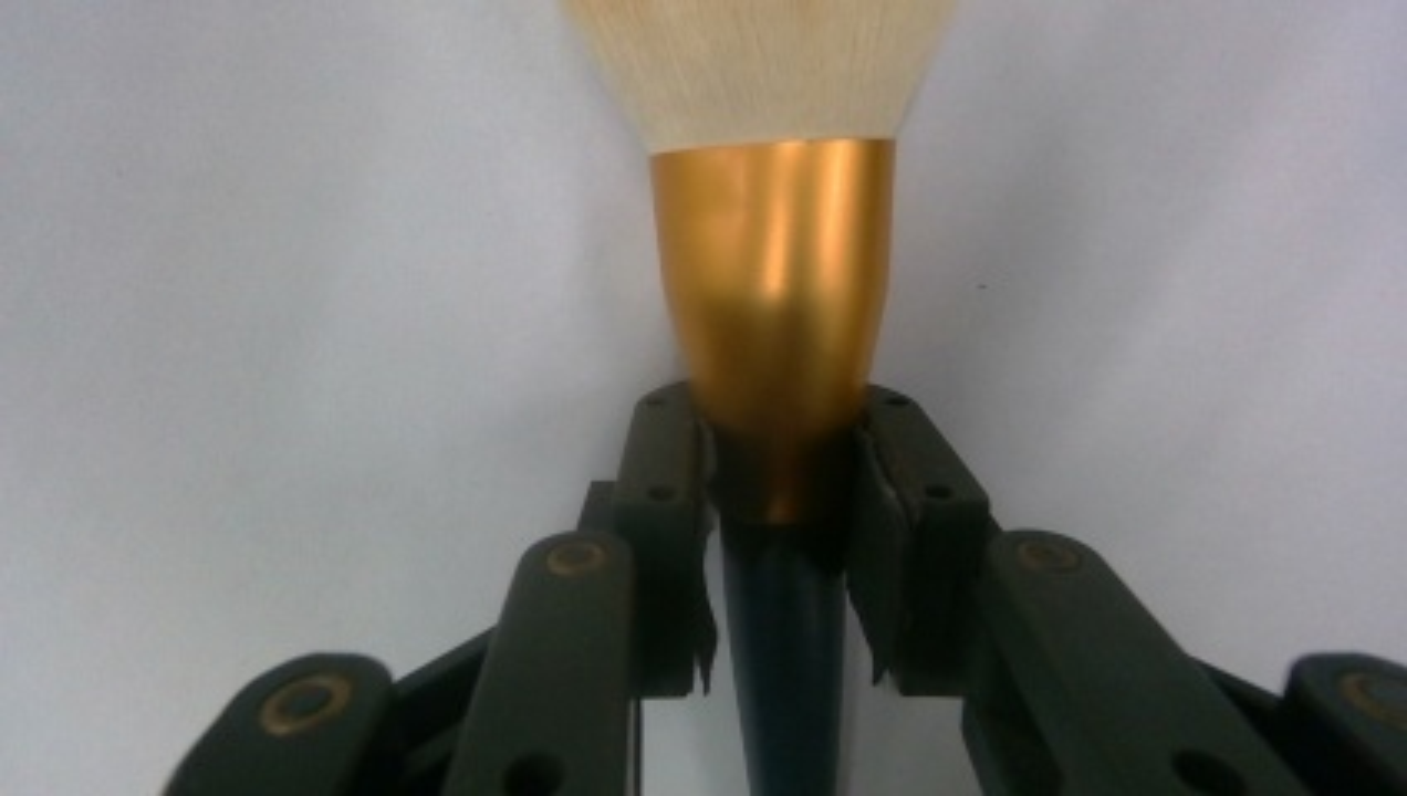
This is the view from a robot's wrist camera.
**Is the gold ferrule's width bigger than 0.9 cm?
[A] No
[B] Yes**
[B] Yes

